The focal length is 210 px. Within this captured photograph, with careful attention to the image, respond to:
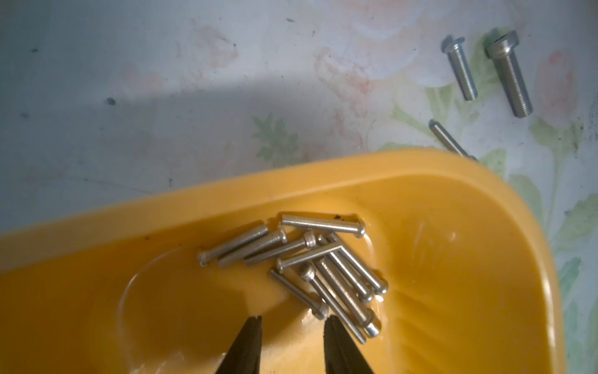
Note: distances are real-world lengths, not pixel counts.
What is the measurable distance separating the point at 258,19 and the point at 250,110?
39mm

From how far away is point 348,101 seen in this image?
0.110 meters

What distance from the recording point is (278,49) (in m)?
0.100

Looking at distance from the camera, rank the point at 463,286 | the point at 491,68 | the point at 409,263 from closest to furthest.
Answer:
the point at 463,286 → the point at 409,263 → the point at 491,68

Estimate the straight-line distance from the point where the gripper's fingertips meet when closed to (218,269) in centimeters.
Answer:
4.0

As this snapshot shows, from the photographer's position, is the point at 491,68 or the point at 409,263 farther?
the point at 491,68

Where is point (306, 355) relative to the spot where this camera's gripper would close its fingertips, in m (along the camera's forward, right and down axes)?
(0.014, 0.007, 0.025)

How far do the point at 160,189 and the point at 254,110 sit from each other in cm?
5.4

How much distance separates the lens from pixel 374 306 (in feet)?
0.374

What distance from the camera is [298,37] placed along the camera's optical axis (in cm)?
10.2

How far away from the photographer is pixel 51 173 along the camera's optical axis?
0.274 feet

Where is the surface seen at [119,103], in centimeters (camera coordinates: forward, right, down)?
(8.7, -7.2, -3.8)

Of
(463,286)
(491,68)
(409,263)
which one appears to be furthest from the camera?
(491,68)

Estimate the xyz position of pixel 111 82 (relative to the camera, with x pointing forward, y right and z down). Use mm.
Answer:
(86, -74, -45)

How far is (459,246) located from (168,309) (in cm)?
12.0

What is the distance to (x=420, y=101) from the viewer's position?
0.119 m

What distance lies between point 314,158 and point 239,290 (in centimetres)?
7.0

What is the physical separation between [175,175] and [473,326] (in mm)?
136

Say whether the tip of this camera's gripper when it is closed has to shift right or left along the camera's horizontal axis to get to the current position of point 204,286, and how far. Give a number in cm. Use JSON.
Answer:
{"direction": "left", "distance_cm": 4.0}

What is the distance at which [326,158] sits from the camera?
10.9 cm

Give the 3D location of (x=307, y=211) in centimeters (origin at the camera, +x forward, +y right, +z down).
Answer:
(10.3, 0.8, 0.5)

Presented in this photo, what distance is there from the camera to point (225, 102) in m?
0.096

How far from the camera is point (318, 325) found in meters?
0.110

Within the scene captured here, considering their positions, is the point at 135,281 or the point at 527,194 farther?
the point at 527,194

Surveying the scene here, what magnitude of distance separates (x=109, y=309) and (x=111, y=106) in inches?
3.06

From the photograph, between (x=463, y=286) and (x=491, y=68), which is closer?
(x=463, y=286)

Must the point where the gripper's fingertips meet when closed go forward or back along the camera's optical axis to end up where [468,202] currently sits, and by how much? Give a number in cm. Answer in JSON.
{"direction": "back", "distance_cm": 3.1}
